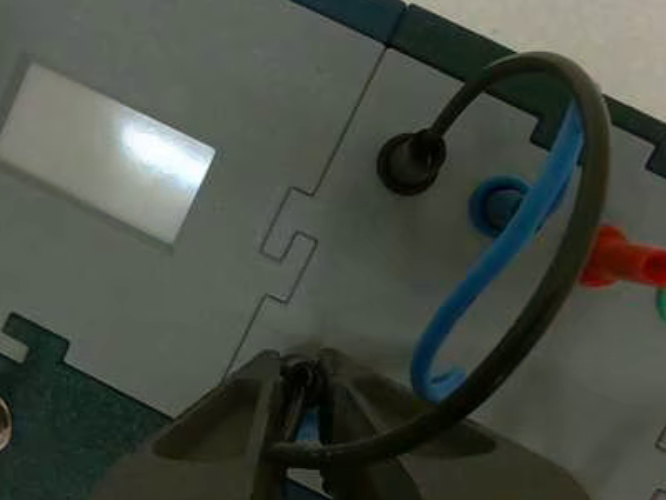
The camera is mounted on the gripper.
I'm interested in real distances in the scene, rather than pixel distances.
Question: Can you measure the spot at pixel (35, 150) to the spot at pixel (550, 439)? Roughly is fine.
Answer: 0.14 m.

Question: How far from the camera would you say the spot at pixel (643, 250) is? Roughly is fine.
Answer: 0.14 m.

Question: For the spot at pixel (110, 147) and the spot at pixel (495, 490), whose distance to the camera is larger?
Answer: The spot at pixel (110, 147).

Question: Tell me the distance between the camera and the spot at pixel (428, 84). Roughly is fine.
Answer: 0.16 m.

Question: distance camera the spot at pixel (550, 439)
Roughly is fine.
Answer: 0.17 m.

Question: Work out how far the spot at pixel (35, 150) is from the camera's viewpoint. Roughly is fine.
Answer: 0.16 m.

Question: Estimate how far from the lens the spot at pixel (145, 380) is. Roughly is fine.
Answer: 0.17 m.

